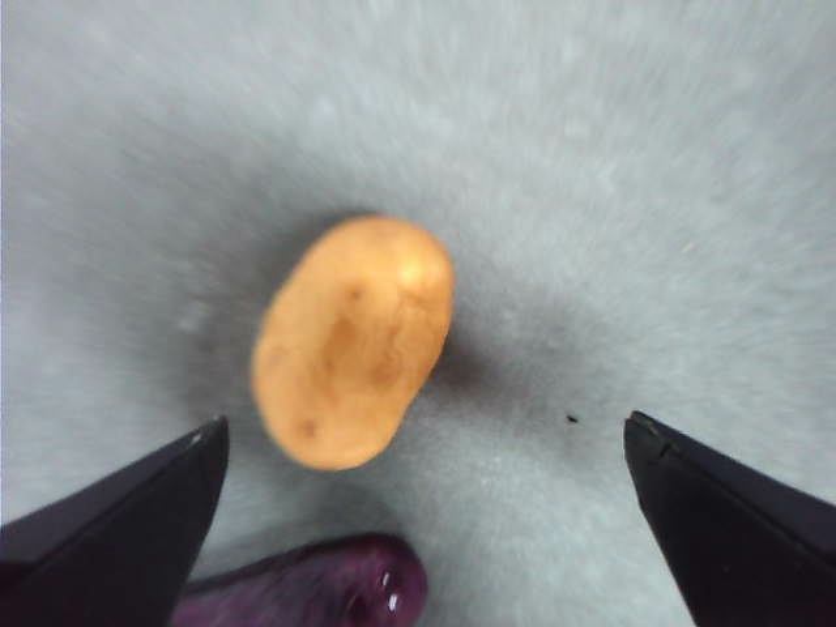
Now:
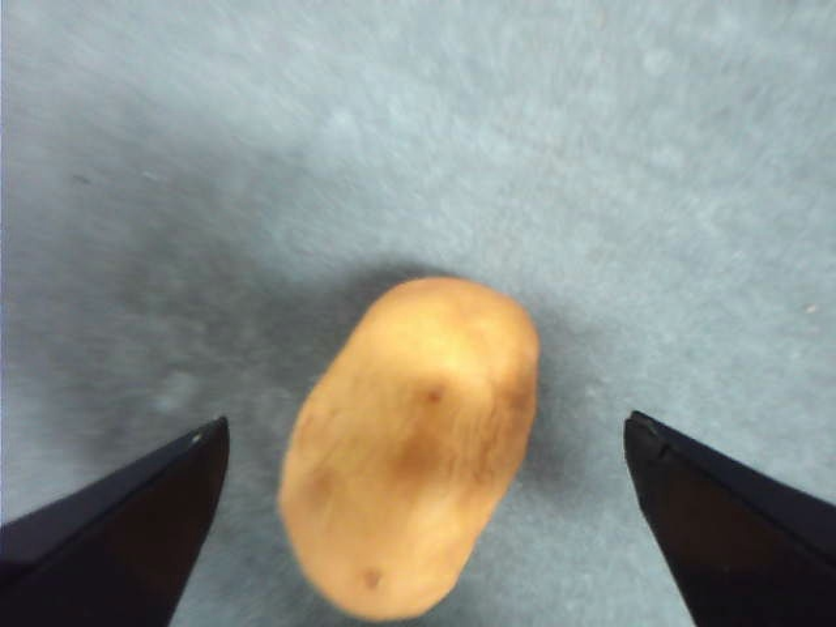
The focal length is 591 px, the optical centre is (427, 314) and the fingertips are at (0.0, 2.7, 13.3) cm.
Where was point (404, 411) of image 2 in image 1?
[333, 305]
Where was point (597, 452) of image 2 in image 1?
[510, 363]
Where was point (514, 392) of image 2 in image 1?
[418, 296]
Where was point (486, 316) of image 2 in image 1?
[400, 240]
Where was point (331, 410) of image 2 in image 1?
[284, 308]
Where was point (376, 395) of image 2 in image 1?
[314, 294]
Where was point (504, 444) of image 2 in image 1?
[409, 333]
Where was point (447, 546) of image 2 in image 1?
[366, 408]
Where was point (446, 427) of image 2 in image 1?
[361, 316]
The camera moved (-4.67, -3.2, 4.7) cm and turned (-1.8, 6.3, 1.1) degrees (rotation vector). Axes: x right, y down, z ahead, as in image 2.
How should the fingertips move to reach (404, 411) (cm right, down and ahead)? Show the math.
Match in image 1: (333, 305)
Lens distortion: small
Corrected for the turn = (333, 305) rotated by (1.8, -6.3, -1.1) degrees = (264, 288)
Disparity in x = 264 - 404 = -140 px
Pixels from centre = 264 - 427 = -163 px
Depth = (focal length * move right - pixels from centre * move ahead) / disparity = (591 * (-4.67) - (-163) * 4.7) / (-140) = (-2759.97 - (-766.1)) / (-140) = -1993.87 / (-140) = 14.2 cm
Right of the camera = (x - centre x) * depth / focal length = (404 - 427) * 14.2 / 591 = -0.6 cm
Down from the camera = (y - centre y) * depth / focal length = (411 - 314) * 14.2 / 591 = 2.3 cm
From the fingertips = (right, down, depth) - fingertips = (-0.6, 2.3, 14.2) - (0.0, 2.7, 13.3) = (-0.6, -0.4, 0.9) cm
Between the fingers? maybe
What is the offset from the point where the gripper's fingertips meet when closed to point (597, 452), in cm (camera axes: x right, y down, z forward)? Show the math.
Match in image 1: (510, 363)
Lens distortion: small
Corrected for the turn = (510, 363) rotated by (1.8, -6.3, -1.1) degrees = (445, 343)
Disparity in x = 445 - 597 = -152 px
Pixels from centre = 445 - 427 = 18 px
Depth = (focal length * move right - pixels from centre * move ahead) / disparity = (591 * (-4.67) - 18 * 4.7) / (-152) = (-2759.97 - 84.6) / (-152) = -2844.57 / (-152) = 18.7 cm
Right of the camera = (x - centre x) * depth / focal length = (597 - 427) * 18.7 / 591 = 5.4 cm
Down from the camera = (y - centre y) * depth / focal length = (452 - 314) * 18.7 / 591 = 4.4 cm
From the fingertips = (right, down, depth) - fingertips = (5.4, 4.4, 18.7) - (0.0, 2.7, 13.3) = (5.4, 1.7, 5.4) cm
Between the fingers? no
